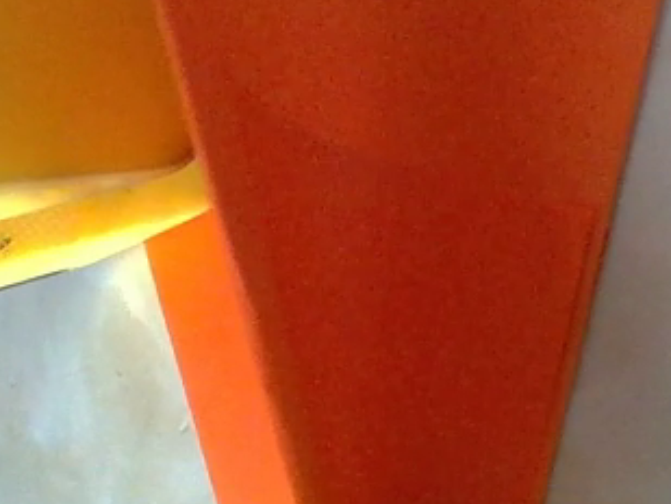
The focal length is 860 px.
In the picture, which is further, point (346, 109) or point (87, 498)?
point (87, 498)

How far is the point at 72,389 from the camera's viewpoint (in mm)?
151

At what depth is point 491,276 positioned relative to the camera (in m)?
0.085

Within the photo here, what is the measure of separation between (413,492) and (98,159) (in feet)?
0.151

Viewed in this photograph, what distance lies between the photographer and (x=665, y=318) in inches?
3.00

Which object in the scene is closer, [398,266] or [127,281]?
[398,266]

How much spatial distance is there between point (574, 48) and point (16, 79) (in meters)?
0.050

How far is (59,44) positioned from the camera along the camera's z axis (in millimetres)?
70

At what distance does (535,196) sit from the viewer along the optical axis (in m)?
0.083

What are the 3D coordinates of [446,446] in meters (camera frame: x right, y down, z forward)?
(0.011, 0.020, 0.087)

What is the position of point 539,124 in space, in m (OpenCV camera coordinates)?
(0.020, -0.012, 0.083)

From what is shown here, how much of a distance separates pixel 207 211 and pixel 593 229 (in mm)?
56

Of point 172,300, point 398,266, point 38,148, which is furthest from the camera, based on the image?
point 172,300

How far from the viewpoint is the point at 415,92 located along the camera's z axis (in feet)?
0.291

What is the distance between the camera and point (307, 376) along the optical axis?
0.307 ft

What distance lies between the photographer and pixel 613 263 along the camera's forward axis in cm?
8.0

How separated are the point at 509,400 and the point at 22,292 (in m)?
0.113

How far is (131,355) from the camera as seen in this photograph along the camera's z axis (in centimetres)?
13.8

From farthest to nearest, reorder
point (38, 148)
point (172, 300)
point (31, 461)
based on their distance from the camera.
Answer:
point (31, 461) → point (172, 300) → point (38, 148)

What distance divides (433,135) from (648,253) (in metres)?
0.024

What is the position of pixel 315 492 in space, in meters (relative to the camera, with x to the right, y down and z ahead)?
(-0.002, 0.026, 0.091)

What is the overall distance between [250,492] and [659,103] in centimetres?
7.1

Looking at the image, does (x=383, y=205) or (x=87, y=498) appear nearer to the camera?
(x=383, y=205)
